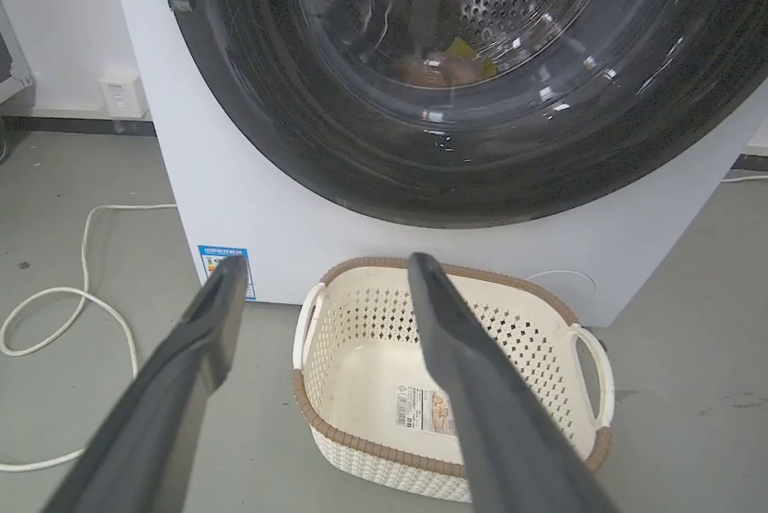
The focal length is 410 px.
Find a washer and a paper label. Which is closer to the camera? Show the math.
Washer: at (491, 111), depth ≈ 41.9 cm
Paper label: at (424, 411), depth ≈ 52.8 cm
Comparison: 41.9 < 52.8
Closer to the camera: washer
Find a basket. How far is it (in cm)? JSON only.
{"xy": [373, 403], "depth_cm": 53.7}
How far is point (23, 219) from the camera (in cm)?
84.0
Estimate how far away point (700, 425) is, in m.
0.519
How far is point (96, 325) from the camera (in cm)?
63.7
